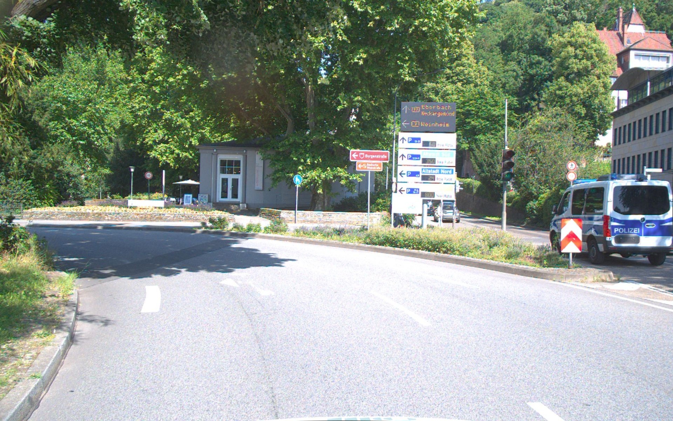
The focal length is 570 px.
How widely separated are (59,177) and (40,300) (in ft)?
124

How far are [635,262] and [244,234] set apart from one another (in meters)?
15.6

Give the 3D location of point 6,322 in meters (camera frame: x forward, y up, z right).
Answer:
(6.43, -1.25, -3.81)

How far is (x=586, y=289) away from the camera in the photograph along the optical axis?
425 inches

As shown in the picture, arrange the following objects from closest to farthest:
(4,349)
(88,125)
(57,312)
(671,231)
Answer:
(4,349)
(57,312)
(671,231)
(88,125)

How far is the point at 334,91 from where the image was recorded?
41.1 m

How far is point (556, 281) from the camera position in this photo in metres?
12.0

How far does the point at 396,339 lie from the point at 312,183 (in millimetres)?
35167

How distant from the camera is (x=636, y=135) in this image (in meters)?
56.9

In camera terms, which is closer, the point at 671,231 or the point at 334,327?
the point at 334,327

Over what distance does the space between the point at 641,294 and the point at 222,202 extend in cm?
4086

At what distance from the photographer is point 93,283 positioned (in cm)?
1126

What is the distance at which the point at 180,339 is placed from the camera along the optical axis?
22.0 feet

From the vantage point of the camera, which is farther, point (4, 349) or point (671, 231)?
point (671, 231)

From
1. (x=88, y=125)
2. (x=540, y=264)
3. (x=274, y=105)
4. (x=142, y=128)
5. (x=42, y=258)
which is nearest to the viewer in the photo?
(x=42, y=258)

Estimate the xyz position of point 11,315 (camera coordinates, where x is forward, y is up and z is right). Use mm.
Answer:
(6854, -1250, -4002)

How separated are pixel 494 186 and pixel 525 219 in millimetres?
12142

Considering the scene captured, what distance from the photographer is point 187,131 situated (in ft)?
216

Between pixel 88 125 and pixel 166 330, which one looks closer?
pixel 166 330

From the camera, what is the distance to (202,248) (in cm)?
1978

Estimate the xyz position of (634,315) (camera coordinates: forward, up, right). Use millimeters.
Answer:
(8276, -1512, 4284)

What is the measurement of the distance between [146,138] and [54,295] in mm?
62861

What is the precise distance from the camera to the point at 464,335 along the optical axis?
686 cm
